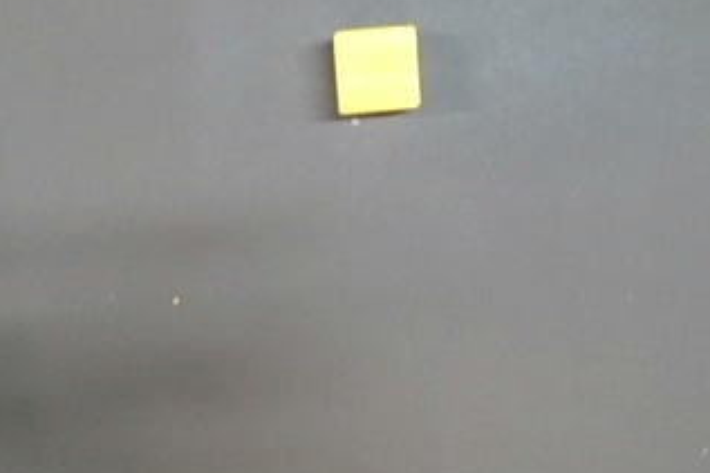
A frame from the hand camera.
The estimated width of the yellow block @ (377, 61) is 4.9 cm.
